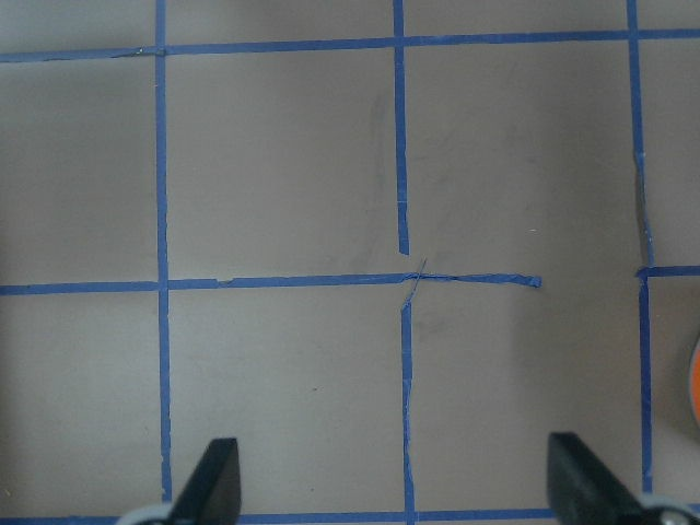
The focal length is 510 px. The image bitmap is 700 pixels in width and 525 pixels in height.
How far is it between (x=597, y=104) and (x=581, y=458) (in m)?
0.472

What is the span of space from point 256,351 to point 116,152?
24.7cm

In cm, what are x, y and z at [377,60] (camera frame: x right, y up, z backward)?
(2.7, 20.5, -51.1)

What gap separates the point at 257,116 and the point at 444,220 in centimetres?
21.5

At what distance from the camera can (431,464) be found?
19.95 inches

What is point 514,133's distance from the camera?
0.508 m

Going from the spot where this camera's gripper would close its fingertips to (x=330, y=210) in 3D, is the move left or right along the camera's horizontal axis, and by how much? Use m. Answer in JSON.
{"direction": "left", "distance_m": 0.033}

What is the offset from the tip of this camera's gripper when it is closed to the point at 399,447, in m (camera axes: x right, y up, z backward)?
(0.036, -0.126, -0.347)

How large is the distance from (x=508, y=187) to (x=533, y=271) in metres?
0.088

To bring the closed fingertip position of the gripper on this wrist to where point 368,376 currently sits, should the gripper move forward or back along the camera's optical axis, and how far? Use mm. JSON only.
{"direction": "forward", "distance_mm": 348}

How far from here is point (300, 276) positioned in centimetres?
51.1

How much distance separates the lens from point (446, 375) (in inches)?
19.97

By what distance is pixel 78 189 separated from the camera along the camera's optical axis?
51.5 cm

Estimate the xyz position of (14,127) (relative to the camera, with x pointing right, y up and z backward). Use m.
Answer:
(-0.344, 0.140, -0.516)

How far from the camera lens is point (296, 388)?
0.510 m

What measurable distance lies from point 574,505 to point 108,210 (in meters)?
0.504

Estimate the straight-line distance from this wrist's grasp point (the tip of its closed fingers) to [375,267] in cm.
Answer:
35.3

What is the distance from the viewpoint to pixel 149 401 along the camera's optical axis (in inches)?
20.16

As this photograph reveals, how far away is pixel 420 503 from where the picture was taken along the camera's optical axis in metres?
0.506

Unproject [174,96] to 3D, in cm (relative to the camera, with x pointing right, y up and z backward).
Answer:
(-17.9, 17.0, -51.4)

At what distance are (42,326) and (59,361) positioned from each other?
40mm

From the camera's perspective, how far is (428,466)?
50.7 cm
